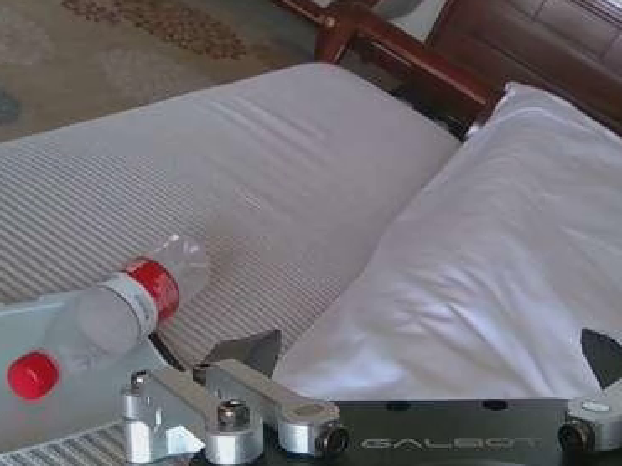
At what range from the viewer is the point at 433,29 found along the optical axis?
120.74 inches

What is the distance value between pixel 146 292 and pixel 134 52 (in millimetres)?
1904

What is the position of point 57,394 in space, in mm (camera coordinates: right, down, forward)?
(-189, 122, 538)

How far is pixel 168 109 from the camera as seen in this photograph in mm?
1057

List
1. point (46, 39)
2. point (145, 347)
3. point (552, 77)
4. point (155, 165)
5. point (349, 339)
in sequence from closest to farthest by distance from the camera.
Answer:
1. point (349, 339)
2. point (145, 347)
3. point (155, 165)
4. point (46, 39)
5. point (552, 77)

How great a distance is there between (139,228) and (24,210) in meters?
0.12

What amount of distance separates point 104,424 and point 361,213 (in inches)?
22.71

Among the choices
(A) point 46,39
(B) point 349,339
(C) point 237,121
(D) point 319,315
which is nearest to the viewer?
(B) point 349,339

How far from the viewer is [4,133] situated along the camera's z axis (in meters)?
1.62

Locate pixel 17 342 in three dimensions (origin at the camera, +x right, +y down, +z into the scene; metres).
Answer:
(-0.230, 0.086, 0.564)

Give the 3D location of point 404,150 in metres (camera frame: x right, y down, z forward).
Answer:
(0.197, -0.173, 1.364)

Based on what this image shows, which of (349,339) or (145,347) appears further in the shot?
(145,347)

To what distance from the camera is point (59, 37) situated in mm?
2150

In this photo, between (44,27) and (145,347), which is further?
(44,27)

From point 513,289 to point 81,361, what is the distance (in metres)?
0.39

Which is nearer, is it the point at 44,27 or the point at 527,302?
the point at 527,302

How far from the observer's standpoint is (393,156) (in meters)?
1.29

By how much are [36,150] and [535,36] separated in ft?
8.50

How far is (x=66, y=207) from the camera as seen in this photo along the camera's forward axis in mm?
753

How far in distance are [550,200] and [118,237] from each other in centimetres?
60.4

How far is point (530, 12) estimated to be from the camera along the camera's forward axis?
112.58 inches

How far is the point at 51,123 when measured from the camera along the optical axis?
5.707ft

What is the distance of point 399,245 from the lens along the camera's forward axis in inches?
30.46
